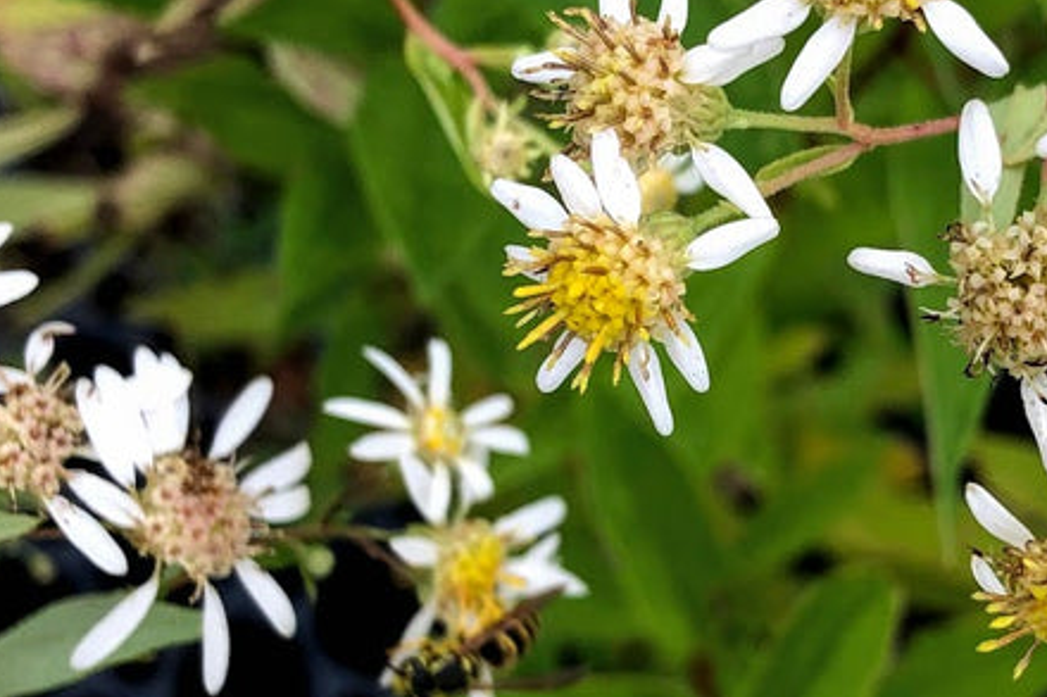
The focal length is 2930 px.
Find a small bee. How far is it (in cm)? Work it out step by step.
Position in the image: (465, 657)
Edges: (391, 688), (548, 600)
Apparent size = sqrt((548 - 391)**2 + (688 - 600)**2) = 180 px
Actual size ~ 1.2 cm
Depth = focal length * actual size / apparent size = 2930 * 1.2 / 180 = 19.5 cm
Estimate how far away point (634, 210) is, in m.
0.163
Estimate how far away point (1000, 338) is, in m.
0.162
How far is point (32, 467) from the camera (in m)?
0.179
